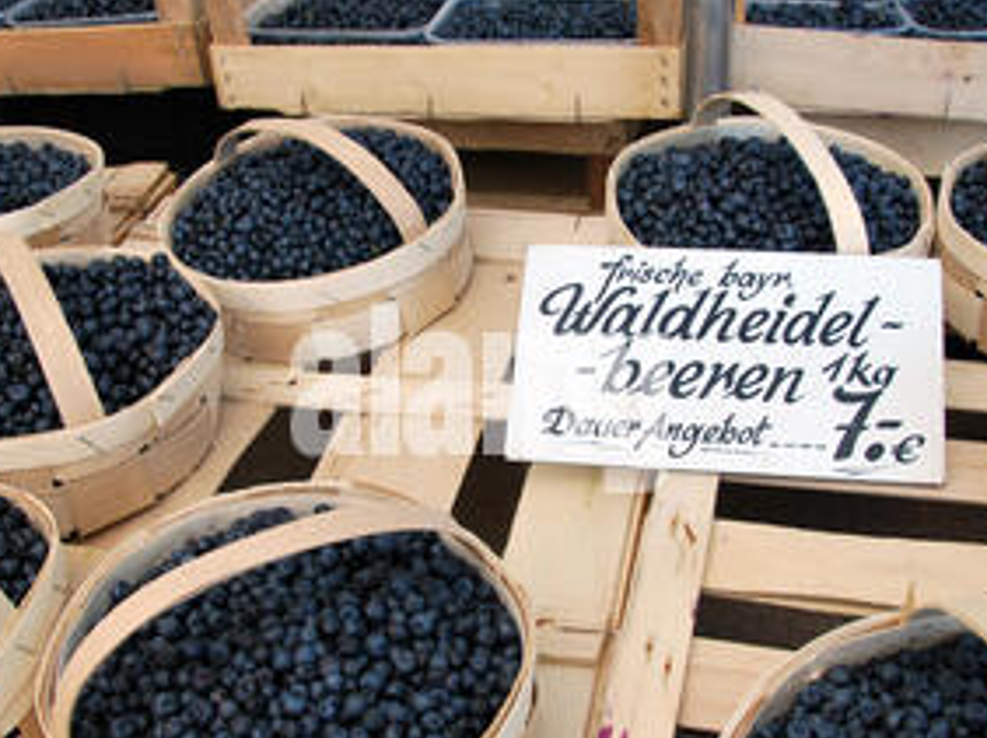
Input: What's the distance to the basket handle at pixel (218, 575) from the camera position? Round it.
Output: 0.61 m or so.
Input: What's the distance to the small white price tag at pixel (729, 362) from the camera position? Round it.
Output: 0.79 m or so.
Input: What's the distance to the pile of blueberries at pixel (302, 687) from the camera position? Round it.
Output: 0.62 m or so.
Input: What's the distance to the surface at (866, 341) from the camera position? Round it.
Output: 0.79 m or so.
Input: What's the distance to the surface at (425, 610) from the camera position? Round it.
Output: 0.66 m or so.
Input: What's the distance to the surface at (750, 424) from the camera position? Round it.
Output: 0.79 m or so.
